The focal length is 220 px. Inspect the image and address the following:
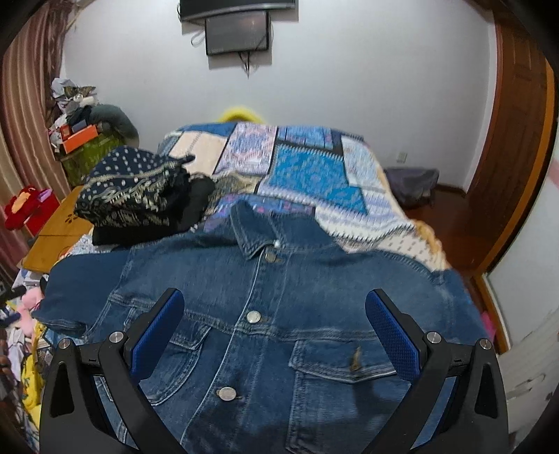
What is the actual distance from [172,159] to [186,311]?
364 mm

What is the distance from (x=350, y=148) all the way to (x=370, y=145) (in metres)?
0.917

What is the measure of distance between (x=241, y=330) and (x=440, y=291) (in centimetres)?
26.6

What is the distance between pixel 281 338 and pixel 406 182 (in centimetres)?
143.4

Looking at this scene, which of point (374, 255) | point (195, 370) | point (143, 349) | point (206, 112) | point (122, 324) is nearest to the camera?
point (143, 349)

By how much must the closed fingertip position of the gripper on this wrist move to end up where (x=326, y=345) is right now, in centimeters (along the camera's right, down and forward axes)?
(5.3, 7.9, 6.4)

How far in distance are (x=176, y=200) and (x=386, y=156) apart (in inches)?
62.75

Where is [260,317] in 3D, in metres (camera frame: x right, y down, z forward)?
(-0.014, 0.103, 0.245)

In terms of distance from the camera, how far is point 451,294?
212mm

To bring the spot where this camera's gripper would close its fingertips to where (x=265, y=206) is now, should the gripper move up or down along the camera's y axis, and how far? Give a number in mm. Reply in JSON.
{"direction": "up", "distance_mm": 86}

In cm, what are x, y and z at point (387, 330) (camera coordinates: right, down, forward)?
(5.3, 4.6, 8.3)

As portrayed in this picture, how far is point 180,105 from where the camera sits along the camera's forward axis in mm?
1234

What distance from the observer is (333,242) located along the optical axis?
347 mm

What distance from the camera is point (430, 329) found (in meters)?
0.178

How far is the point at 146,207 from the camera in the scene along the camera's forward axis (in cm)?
31.1

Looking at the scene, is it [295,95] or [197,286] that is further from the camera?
[295,95]

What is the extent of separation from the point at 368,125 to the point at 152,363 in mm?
1635

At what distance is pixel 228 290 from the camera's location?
27.8cm

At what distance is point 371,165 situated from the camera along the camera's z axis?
0.648 meters

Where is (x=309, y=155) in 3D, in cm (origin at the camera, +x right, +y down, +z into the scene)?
(11.6, -24.0, 64.0)

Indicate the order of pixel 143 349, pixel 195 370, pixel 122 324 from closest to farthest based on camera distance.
pixel 143 349
pixel 195 370
pixel 122 324

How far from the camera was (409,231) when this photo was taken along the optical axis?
36.0cm

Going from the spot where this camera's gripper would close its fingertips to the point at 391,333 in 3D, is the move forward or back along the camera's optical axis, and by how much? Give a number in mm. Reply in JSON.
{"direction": "back", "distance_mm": 51}

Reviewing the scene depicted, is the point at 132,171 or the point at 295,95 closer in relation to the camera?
the point at 132,171

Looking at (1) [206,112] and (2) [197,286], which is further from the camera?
(1) [206,112]

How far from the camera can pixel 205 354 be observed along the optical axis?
20.2cm

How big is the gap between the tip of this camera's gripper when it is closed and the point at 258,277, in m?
0.170
